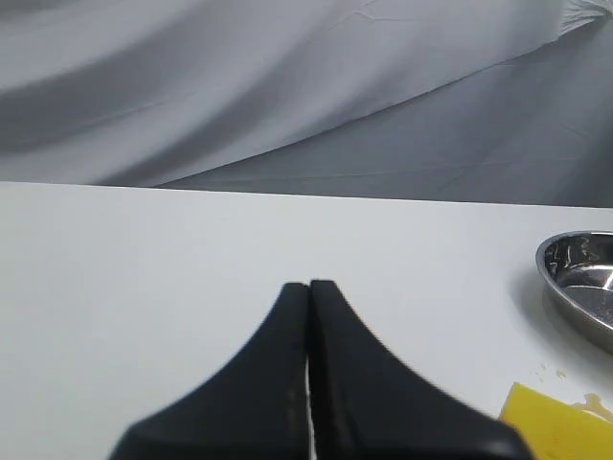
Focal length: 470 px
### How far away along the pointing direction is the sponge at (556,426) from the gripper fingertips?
Roughly 10.7 centimeters ahead of the tips.

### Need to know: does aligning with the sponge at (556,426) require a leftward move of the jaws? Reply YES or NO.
NO

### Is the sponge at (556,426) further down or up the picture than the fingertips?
The sponge at (556,426) is further down in the picture.

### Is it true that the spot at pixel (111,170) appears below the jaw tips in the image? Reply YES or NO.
NO.

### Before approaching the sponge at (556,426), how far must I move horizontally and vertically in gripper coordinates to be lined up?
It's 14.0 centimeters to the right and 13.7 centimeters down.

